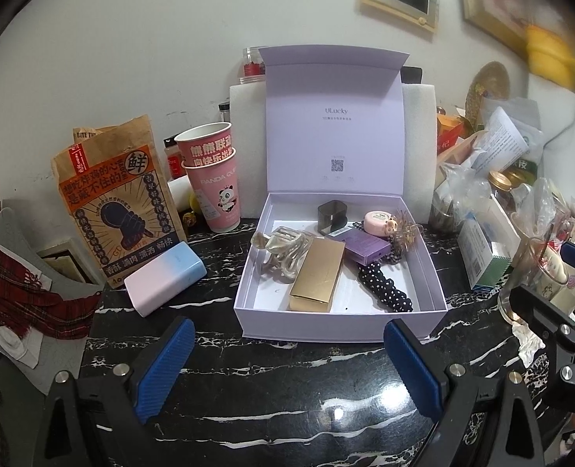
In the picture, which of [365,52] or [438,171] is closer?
[365,52]

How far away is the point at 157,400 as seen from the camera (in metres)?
0.062

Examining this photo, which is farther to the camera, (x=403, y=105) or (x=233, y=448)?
(x=403, y=105)

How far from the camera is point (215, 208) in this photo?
0.371m

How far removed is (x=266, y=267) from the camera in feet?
1.081

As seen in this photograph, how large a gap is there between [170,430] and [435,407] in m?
0.251

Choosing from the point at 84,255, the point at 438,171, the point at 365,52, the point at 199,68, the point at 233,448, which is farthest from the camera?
the point at 84,255

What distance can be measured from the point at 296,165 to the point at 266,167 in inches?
2.06

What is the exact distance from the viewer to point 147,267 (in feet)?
1.011

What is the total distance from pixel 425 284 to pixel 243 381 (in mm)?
242

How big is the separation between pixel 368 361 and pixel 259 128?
36.6 centimetres

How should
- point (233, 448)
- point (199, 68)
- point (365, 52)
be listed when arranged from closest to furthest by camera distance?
point (233, 448)
point (365, 52)
point (199, 68)

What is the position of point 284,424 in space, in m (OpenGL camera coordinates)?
(-0.003, -0.181, -0.175)

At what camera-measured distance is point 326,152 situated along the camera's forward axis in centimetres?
35.8

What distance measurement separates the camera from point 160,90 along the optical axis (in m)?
0.445

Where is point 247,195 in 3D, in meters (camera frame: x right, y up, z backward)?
(-0.070, 0.068, -0.413)

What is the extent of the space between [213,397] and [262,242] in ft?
0.595

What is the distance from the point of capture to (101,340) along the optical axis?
0.242 meters

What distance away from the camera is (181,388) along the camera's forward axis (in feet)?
0.665

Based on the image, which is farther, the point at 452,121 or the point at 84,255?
the point at 84,255

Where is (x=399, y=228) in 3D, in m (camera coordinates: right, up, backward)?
(0.154, 0.009, -0.303)

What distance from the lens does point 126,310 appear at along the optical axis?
0.933ft

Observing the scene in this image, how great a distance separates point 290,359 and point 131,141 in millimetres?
323
